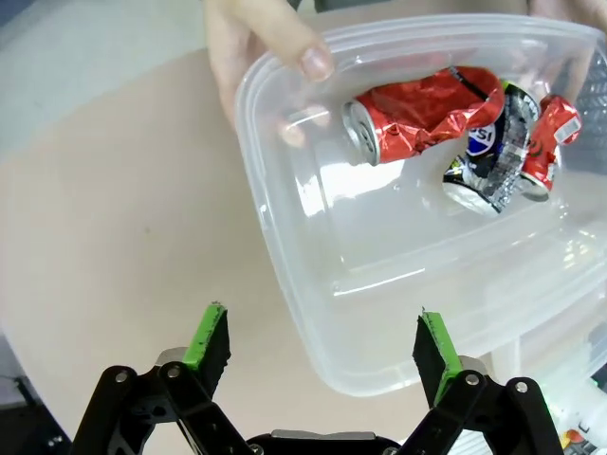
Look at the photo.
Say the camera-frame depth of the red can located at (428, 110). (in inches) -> 8.7 in.
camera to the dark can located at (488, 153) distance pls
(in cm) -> 24.3 cm.
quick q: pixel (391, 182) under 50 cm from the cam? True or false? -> True.
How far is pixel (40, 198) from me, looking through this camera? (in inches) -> 13.5 in.
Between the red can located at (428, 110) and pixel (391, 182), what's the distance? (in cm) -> 9.2 cm.
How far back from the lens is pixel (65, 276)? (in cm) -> 36.3 cm.
